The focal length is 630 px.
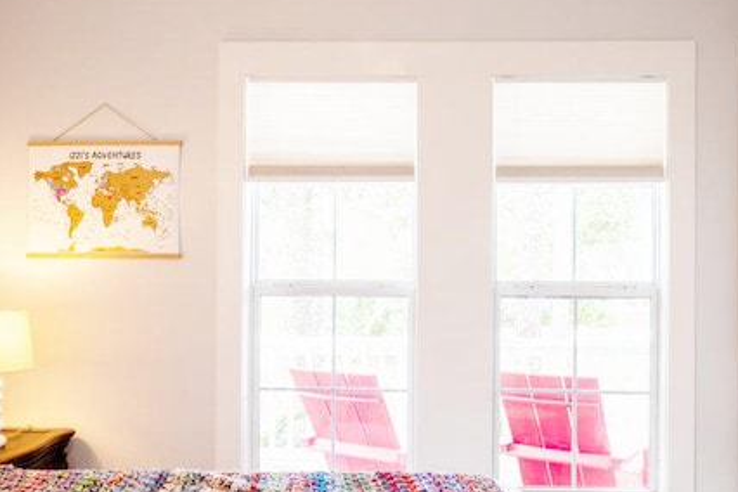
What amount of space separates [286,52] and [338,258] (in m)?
0.88

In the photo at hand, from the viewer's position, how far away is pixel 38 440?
2528 millimetres

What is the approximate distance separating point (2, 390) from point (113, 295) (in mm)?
627

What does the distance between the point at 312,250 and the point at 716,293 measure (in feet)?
5.51

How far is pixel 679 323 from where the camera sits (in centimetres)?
247

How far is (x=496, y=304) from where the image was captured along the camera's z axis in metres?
2.62

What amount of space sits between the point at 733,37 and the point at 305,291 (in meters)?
2.05

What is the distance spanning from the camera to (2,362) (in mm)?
2390

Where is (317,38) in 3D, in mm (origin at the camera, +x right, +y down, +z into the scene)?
(-207, -856, 2657)

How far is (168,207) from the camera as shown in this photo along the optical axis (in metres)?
2.71

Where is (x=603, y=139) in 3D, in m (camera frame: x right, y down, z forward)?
(0.97, -0.44, 2.56)

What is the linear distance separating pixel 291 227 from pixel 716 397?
189cm

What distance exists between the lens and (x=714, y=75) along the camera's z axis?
2.49 m

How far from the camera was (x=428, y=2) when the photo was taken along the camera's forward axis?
2617 mm

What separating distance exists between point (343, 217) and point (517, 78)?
3.03ft

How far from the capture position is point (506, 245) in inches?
104

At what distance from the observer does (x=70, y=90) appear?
277 centimetres

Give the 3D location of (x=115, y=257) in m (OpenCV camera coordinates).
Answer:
(-1.05, 0.05, 2.72)
